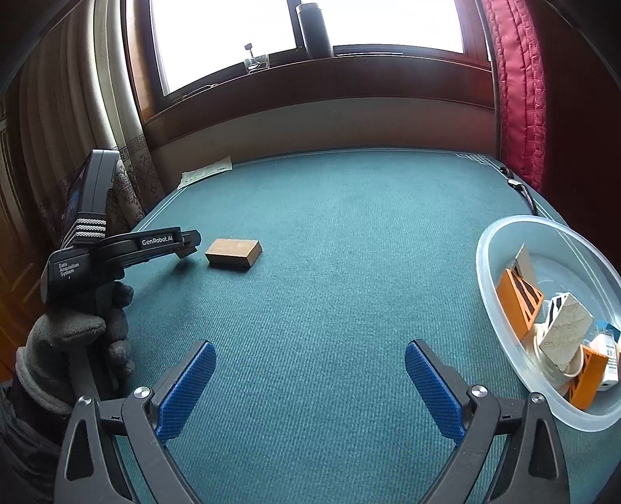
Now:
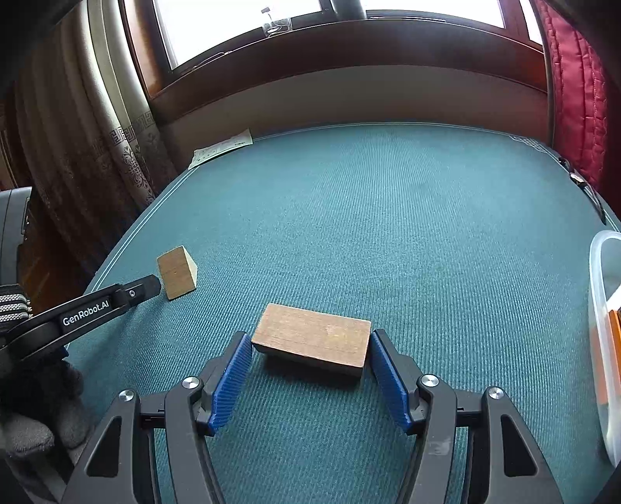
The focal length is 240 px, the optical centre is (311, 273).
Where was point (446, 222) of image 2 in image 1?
[372, 223]
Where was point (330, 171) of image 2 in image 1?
[291, 192]
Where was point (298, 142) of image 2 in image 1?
[270, 169]
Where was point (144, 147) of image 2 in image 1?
[136, 168]
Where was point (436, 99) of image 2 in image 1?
[391, 126]
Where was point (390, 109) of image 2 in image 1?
[351, 138]
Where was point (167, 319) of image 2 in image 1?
[164, 296]
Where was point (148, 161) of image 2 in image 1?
[139, 180]
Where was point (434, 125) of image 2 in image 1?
[386, 149]
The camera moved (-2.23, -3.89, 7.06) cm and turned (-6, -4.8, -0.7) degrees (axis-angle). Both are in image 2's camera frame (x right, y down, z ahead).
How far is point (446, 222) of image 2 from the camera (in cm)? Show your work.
Match in image 1: (372, 223)
Lens distortion: too large to triangulate
Estimated depth: about 17.3 cm
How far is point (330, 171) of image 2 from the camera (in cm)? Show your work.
Match in image 1: (291, 192)
Lens distortion: too large to triangulate
Estimated depth: about 26.6 cm
